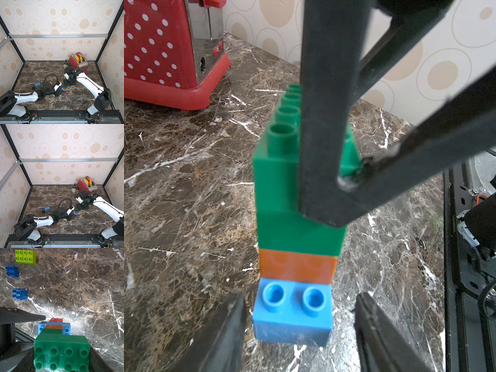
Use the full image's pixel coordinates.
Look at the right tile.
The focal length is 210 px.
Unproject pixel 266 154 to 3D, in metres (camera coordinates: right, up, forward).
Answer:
(-0.013, 0.008, 0.060)

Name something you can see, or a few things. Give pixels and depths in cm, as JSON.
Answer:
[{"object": "blue oblong brick", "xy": [292, 317], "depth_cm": 8.1}, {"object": "orange brick", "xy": [298, 265], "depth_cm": 8.4}]

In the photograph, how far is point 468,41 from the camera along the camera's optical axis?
1.486 ft

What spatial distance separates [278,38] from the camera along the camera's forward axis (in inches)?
23.25

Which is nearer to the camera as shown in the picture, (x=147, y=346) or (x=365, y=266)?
(x=147, y=346)

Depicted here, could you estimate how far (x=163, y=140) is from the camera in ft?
0.926

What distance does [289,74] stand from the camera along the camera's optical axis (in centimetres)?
50.6

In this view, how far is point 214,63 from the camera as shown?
35.2 centimetres

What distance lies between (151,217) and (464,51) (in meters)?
0.633

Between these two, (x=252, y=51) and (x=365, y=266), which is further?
(x=252, y=51)

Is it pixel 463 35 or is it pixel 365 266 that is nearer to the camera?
pixel 365 266

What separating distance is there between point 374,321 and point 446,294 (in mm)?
252

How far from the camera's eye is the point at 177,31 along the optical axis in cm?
24.6

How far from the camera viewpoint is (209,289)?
193 mm

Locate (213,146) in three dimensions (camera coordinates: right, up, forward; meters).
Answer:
(-0.144, 0.056, 0.302)

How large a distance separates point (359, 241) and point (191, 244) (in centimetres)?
19.9

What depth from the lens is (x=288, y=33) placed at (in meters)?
0.572

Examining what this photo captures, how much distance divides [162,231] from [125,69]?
22.5 cm
